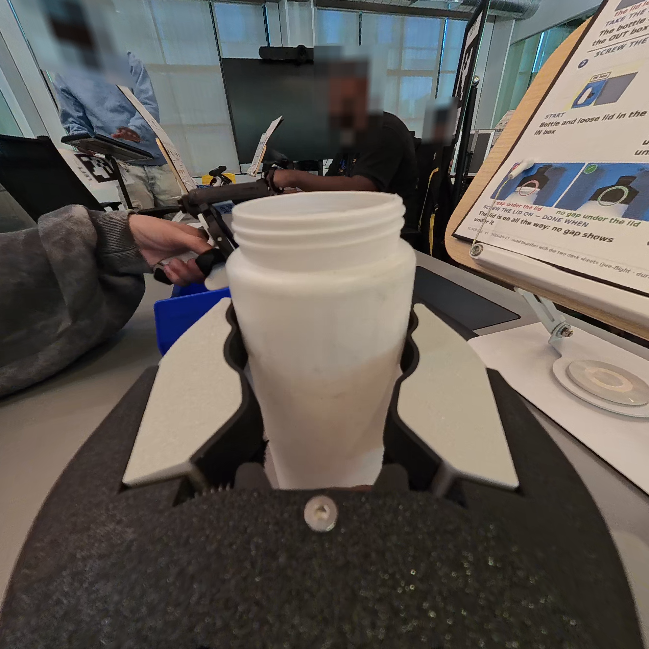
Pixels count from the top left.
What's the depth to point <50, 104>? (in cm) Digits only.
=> 359.9
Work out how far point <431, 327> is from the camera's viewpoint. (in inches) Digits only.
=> 4.2
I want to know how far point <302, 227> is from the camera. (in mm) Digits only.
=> 72
